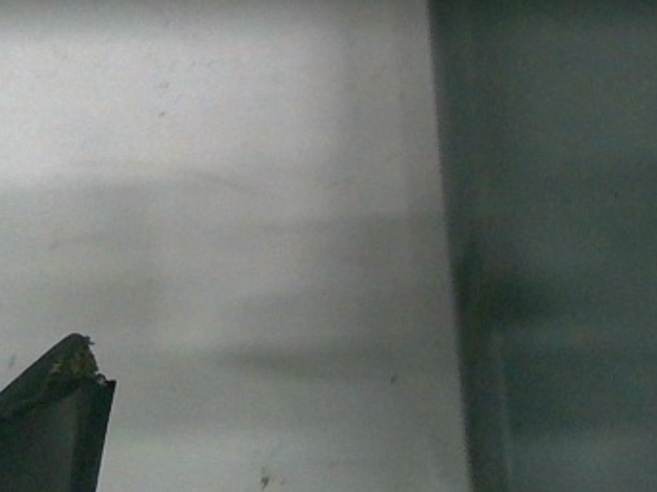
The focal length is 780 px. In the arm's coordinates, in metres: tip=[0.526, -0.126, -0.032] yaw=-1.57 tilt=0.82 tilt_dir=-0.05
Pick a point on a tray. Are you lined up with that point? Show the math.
Tray: at (464, 280)
Going straight down, the gripper lands at: (387, 373)
Error right in the picture: about 0.015 m
Error up in the picture: about 0.016 m
Picture right, in the arm's axes = (cos(yaw), sin(yaw)) = (cos(-1.57), sin(-1.57)) = (0.001, -1.000)
Picture up, in the arm's axes = (-sin(yaw), cos(yaw)) = (1.000, 0.001)
Move = error right * picture right + error up * picture up = 0.015 * (0.001, -1.000) + 0.016 * (1.000, 0.001) = (0.016, -0.015) m
New position = tip + move = (0.526, -0.126) + (0.016, -0.015) = (0.542, -0.141) m
Distance to move = sqrt(0.016^2 + (-0.015)^2) = 0.022 m
Lined up (within 0.02 m)? 0.022 >= 0.02, so no
